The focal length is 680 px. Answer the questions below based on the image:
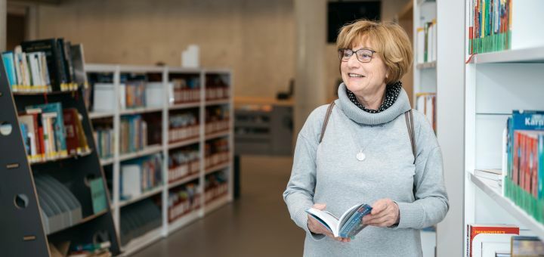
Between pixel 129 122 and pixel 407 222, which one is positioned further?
pixel 129 122

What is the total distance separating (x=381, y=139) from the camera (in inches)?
94.2

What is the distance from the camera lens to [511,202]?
2029mm

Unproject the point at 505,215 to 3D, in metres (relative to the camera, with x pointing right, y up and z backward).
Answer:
(0.93, -0.35, -2.72)

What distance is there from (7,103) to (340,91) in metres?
2.81

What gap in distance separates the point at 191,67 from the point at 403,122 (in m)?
5.99

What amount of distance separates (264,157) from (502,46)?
1255cm

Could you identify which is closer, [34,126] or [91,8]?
[34,126]

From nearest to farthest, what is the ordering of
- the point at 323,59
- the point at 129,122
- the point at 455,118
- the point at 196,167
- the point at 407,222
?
the point at 407,222, the point at 455,118, the point at 129,122, the point at 196,167, the point at 323,59

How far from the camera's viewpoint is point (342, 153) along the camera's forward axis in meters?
2.39

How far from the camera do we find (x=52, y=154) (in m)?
5.00

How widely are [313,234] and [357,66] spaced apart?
60 cm

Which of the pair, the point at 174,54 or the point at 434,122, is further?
the point at 174,54

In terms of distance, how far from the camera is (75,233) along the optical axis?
18.7 feet

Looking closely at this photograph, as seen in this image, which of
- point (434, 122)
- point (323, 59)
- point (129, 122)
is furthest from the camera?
point (323, 59)

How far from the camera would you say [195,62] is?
8.79 meters

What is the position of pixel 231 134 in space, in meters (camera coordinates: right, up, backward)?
(-0.58, -0.09, -9.84)

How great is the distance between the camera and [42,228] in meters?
4.58

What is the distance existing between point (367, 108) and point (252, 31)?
14.6m

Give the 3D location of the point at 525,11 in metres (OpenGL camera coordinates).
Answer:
(0.79, 0.36, -2.12)

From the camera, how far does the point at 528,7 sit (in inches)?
83.3

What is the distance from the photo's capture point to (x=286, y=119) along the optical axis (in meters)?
14.9

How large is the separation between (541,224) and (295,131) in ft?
39.0
